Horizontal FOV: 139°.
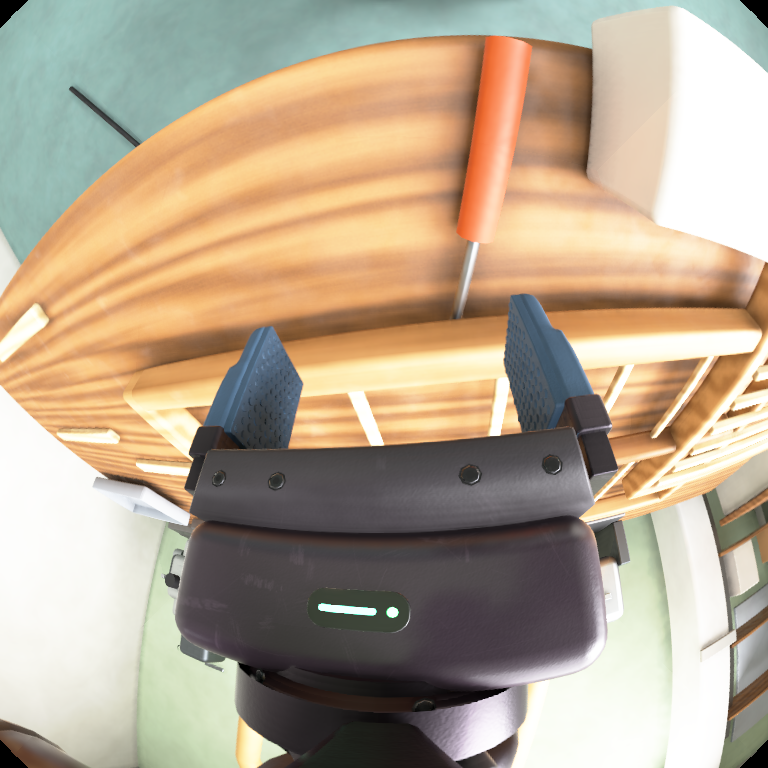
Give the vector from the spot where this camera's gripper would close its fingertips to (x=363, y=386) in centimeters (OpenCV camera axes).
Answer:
(-2.0, 1.9, 11.5)

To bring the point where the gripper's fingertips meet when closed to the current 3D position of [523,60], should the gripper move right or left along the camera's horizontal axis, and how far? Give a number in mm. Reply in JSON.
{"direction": "right", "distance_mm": 73}

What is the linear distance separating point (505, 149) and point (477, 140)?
18 mm

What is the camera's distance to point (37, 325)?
24.6cm

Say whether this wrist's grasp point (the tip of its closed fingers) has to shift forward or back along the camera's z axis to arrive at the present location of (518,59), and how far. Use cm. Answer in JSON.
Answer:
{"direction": "back", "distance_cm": 3.6}

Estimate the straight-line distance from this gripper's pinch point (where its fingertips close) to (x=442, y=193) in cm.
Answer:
13.5

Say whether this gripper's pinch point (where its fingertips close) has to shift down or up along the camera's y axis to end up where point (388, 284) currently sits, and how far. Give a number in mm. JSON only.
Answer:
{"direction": "up", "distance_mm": 65}

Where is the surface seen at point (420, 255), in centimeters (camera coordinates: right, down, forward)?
(2.8, -9.9, 22.9)

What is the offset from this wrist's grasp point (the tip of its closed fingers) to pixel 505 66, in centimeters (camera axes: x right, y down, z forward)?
(6.2, -15.6, -3.1)

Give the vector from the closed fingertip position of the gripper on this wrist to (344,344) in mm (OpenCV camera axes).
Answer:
(-35, -14, 115)

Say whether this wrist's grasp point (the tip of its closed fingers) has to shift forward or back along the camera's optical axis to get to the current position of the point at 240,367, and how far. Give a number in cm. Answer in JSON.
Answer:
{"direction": "back", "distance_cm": 2.2}

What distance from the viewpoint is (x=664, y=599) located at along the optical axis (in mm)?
989

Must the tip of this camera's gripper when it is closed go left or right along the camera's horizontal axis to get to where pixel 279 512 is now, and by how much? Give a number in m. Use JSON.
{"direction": "left", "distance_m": 0.027}

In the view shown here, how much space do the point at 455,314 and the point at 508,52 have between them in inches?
7.84

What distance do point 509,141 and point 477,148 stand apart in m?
0.020

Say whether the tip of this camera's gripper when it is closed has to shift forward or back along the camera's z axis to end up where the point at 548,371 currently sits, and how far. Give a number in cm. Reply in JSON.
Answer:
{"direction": "back", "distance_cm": 4.8}

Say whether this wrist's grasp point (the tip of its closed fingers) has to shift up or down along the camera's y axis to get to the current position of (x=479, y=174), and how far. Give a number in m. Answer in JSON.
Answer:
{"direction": "up", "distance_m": 0.111}

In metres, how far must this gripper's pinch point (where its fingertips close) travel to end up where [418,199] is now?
0.130

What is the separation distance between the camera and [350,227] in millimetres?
212

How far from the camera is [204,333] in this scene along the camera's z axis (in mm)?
294
